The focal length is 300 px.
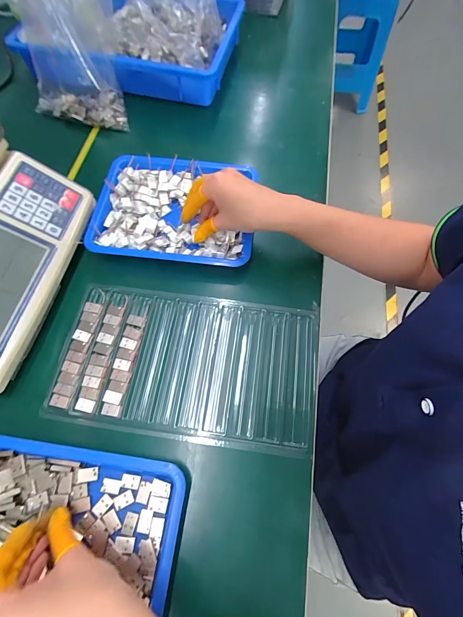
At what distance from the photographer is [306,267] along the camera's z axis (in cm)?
40.6

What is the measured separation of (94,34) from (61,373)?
0.56 m

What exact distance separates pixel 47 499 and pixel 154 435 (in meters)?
0.11

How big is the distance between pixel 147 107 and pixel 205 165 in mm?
227

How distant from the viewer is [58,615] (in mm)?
195

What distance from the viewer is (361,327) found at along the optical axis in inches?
48.59

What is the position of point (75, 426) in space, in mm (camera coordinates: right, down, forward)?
(-168, 127, 323)

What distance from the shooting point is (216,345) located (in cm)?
36.3

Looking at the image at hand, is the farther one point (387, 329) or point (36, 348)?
point (387, 329)

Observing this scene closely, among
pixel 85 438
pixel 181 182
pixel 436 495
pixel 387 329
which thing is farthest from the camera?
pixel 387 329

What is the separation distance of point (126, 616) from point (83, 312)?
284 millimetres

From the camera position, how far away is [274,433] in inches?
12.52

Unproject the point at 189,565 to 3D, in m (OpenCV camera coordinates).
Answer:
(-0.039, 0.237, 0.277)

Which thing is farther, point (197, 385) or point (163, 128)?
point (163, 128)

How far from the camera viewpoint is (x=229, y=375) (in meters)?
0.35

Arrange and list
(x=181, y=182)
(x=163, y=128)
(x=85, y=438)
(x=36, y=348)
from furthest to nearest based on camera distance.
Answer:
(x=163, y=128)
(x=181, y=182)
(x=36, y=348)
(x=85, y=438)

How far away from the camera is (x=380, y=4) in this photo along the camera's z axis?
1.31 metres

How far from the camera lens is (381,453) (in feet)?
0.76

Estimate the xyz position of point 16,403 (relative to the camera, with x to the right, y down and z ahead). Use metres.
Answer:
(-0.239, 0.106, 0.333)

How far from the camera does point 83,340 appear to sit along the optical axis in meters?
0.35

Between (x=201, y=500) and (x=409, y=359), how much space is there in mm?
238

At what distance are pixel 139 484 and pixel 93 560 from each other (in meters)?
0.07

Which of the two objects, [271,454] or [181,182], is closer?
[271,454]
